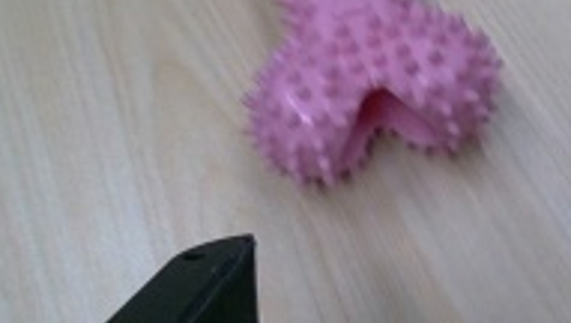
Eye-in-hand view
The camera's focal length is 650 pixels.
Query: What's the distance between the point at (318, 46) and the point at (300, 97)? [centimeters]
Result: 1.4cm
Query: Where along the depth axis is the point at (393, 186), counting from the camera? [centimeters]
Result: 16.0cm
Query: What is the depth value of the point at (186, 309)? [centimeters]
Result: 7.6cm
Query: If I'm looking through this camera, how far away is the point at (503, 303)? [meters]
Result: 0.141m
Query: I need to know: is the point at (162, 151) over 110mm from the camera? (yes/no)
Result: yes
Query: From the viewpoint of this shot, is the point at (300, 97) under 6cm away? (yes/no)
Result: no
